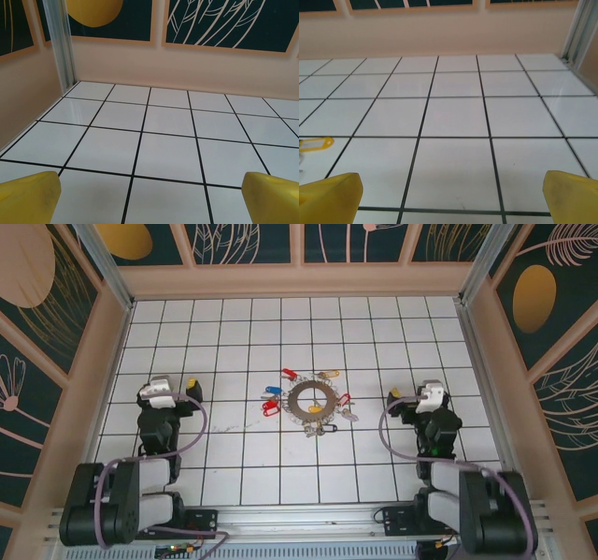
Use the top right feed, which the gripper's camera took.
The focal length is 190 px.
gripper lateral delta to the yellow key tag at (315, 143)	left by 19.4 cm
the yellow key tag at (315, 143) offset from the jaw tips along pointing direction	14.8 cm
